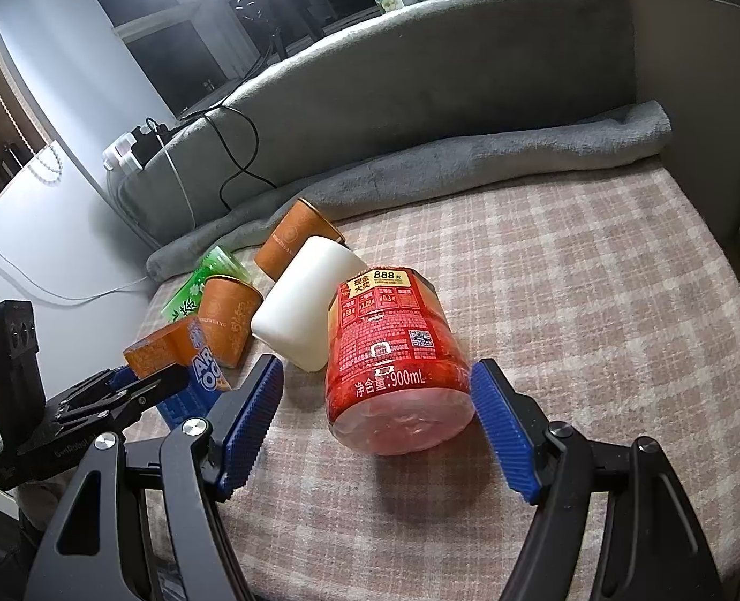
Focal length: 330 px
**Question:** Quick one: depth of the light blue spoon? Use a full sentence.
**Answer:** I can't answer that: there isn't a light blue spoon in the photo.

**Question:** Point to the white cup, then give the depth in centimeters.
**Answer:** (308, 309), 24.4 centimetres

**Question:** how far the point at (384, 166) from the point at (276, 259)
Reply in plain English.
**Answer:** Straight-line distance, the point at (384, 166) to the point at (276, 259): 15.7 centimetres.

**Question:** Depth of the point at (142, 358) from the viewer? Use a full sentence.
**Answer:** The point at (142, 358) sits 18.6 centimetres from the camera.

